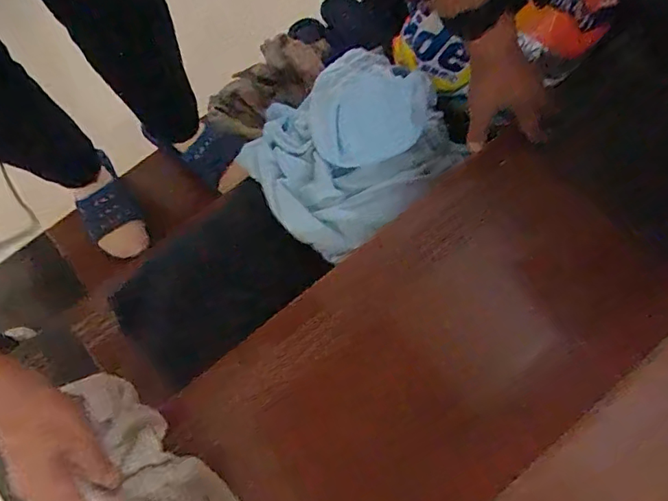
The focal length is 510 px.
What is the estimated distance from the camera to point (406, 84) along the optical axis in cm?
65.6

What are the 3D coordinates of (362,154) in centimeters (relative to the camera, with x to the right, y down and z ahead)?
(3.8, -12.6, 66.9)

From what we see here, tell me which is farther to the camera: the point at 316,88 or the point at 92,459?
the point at 316,88

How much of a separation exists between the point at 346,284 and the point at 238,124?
40.2cm

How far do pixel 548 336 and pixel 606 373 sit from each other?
7.7 centimetres

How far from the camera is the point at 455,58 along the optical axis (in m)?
0.68

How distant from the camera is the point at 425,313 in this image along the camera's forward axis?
743 mm

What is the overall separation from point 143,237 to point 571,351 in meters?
0.72

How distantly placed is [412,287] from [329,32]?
58.0 cm

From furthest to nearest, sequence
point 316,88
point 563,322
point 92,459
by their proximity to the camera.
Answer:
point 316,88
point 563,322
point 92,459

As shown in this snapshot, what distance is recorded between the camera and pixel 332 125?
2.275 ft

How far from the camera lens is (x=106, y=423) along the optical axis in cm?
45.6

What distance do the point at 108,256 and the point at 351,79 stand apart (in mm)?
537

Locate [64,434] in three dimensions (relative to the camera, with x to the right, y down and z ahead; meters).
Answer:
(-0.220, 0.151, 0.417)

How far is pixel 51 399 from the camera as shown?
419 millimetres

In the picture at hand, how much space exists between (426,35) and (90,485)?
657mm

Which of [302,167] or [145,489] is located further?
[302,167]

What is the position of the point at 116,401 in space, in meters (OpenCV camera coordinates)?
(-0.204, 0.142, 0.478)

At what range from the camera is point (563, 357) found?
632 mm

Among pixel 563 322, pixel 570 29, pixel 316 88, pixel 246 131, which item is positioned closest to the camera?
pixel 570 29

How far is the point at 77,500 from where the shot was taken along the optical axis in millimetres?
408

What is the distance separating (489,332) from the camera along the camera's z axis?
0.69 meters

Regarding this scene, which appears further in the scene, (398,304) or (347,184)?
(398,304)
